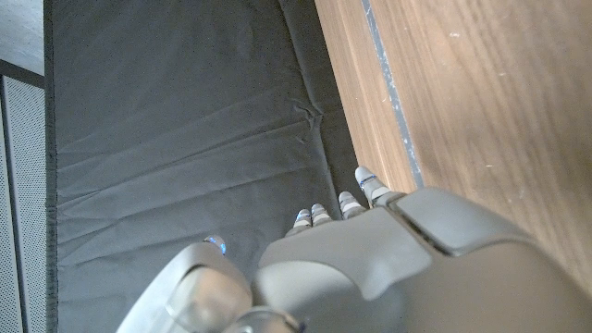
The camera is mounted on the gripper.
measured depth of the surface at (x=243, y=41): 0.556 meters
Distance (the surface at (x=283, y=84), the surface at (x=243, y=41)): 0.167 meters
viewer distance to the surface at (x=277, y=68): 0.529 meters
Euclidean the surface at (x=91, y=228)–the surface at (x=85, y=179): 0.127 meters
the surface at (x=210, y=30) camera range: 0.579 meters
